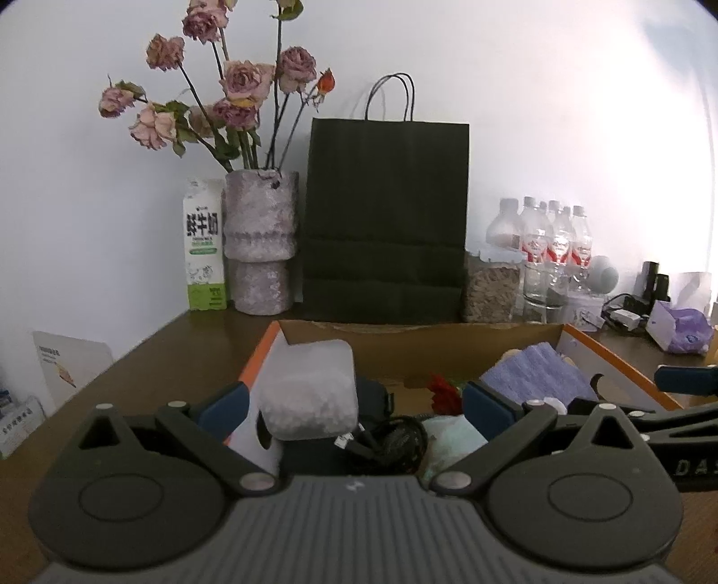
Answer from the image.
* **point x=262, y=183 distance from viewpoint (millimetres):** 488
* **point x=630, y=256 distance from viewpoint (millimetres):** 609
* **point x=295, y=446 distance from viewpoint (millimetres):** 220
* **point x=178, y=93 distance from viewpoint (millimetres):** 547
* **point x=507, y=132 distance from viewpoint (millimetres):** 557
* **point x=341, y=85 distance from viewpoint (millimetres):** 545
